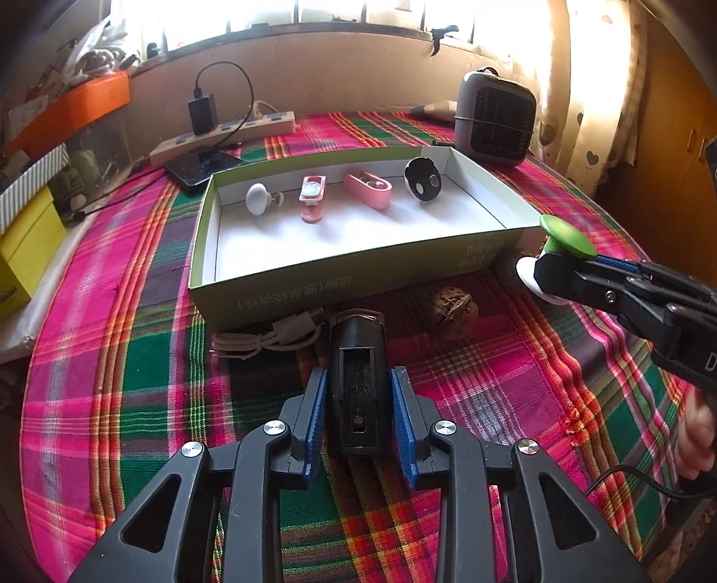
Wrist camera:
The walnut at pixel x=453, y=309 and the spot at x=460, y=254: which is further from the camera?
A. the spot at x=460, y=254
B. the walnut at pixel x=453, y=309
A
The white knob at pixel x=257, y=197 and the open box at pixel x=358, y=273: which is further from the camera?
A. the open box
B. the white knob
B
The pink case at pixel x=369, y=189 and the phone at pixel x=201, y=165: which is further from the camera?
A. the phone
B. the pink case
A
The spot at x=444, y=309 and the small heater at pixel x=495, y=117: which is further from the camera?
A. the small heater at pixel x=495, y=117
B. the spot at x=444, y=309
A
